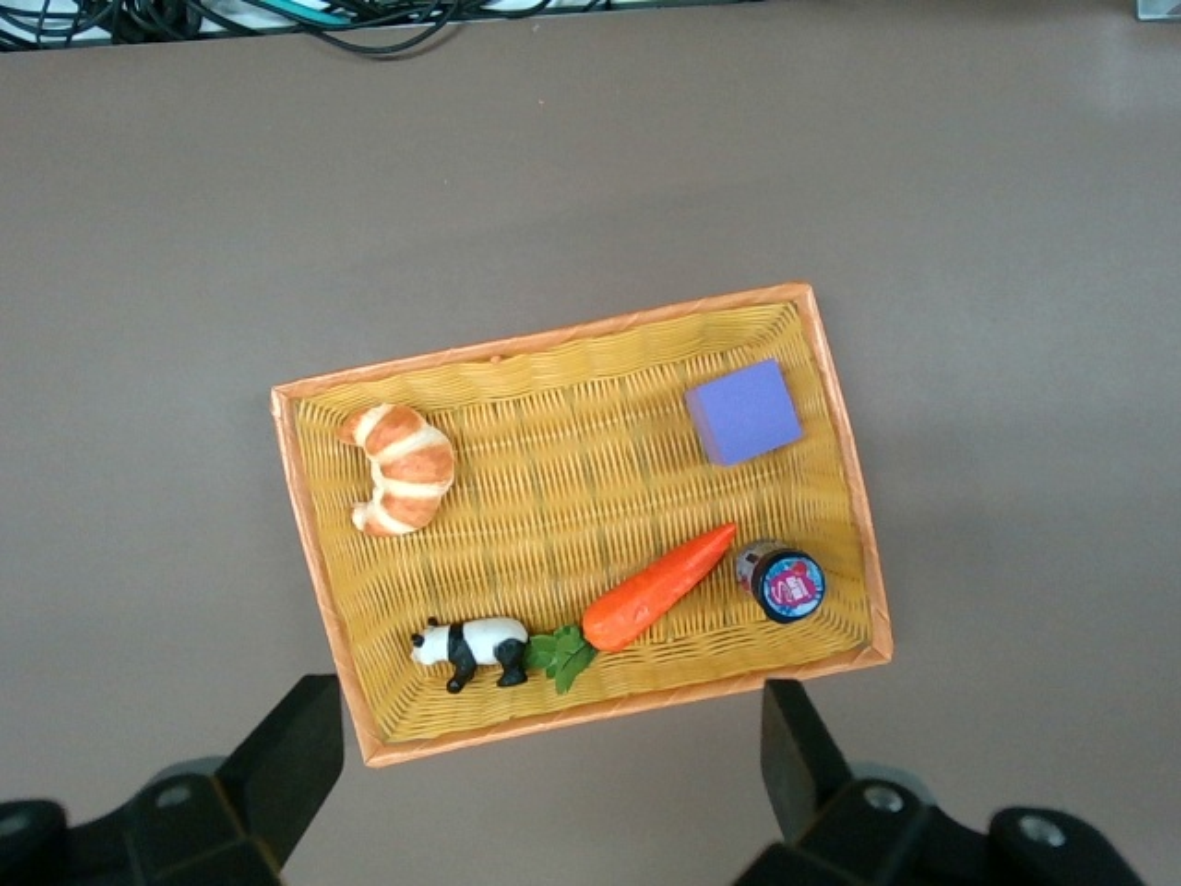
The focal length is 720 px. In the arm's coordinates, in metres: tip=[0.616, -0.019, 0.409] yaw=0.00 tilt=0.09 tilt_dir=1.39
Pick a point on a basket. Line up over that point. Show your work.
Basket: pixel (584, 475)
Spot straight below the gripper: (577, 529)
Gap right in the image: about 0.007 m
Gap up in the image: about 0.043 m
Image right, in the arm's axes = (cos(yaw), sin(yaw)) = (cos(0.00), sin(0.00)) = (1.000, 0.000)
Image up, in the arm's axes = (-sin(yaw), cos(yaw)) = (0.000, 1.000)
Move = gap right * image right + gap up * image up = 0.007 * (1.000, 0.000) + 0.043 * (0.000, 1.000) = (0.007, 0.043) m
Target = tip + move = (0.616, -0.019) + (0.007, 0.043) = (0.623, 0.024) m
Distance to move = sqrt(0.007^2 + 0.043^2) = 0.044 m
Lined up already (within 0.02 m)? 0.044 >= 0.02, so no
